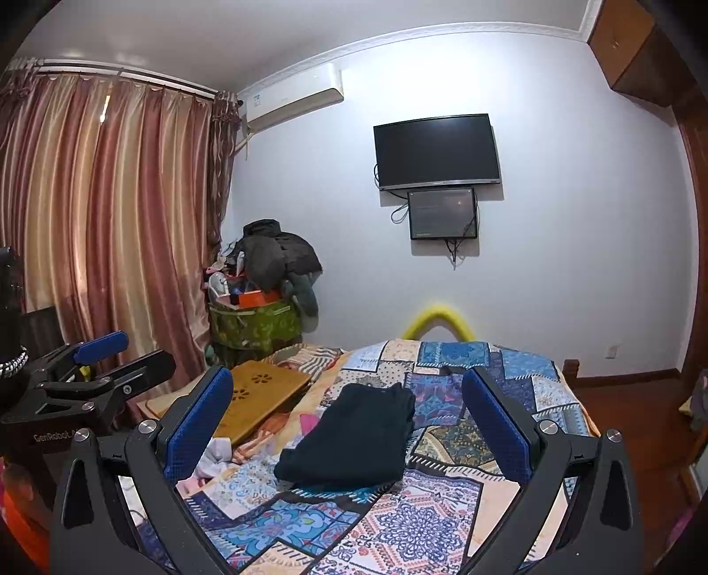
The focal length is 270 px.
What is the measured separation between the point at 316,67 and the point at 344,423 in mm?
2280

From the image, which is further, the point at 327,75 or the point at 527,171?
the point at 327,75

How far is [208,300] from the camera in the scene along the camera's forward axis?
1.890 meters

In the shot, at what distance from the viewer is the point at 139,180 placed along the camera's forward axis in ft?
4.334

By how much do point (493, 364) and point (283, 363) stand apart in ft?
2.845

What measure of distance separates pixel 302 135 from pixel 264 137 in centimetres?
40.4

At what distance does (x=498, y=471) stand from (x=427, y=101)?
1.866 metres

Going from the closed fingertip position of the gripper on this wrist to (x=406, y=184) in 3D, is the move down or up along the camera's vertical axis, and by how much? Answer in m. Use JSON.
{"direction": "up", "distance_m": 0.678}

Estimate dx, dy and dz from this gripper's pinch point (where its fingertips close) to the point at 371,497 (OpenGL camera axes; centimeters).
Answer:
(4.2, -30.3, -23.4)

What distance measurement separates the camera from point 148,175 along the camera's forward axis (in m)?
1.367

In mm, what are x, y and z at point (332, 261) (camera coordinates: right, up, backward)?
(-93, 224, -1895)

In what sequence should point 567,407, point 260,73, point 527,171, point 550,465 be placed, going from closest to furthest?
point 550,465 < point 567,407 < point 527,171 < point 260,73

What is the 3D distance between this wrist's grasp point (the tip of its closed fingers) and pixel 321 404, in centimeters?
68.8

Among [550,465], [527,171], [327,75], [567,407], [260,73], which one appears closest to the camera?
[550,465]

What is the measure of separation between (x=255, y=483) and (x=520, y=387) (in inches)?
28.59

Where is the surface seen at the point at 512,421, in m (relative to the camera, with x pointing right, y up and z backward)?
(0.054, -0.042, -0.070)

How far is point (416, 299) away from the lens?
1688mm

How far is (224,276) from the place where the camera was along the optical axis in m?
1.948

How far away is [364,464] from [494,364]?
590 mm

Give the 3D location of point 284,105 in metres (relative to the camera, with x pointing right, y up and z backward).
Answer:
(-0.461, 1.413, -1.654)

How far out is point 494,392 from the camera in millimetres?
84

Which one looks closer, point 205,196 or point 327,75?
point 327,75

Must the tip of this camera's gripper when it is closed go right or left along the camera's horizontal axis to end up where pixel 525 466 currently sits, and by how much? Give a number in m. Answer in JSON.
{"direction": "right", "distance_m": 0.053}

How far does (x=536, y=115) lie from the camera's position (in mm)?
1085

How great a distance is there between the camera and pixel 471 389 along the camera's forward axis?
0.098m

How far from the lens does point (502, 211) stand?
4.413 feet

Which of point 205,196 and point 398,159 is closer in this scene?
point 398,159
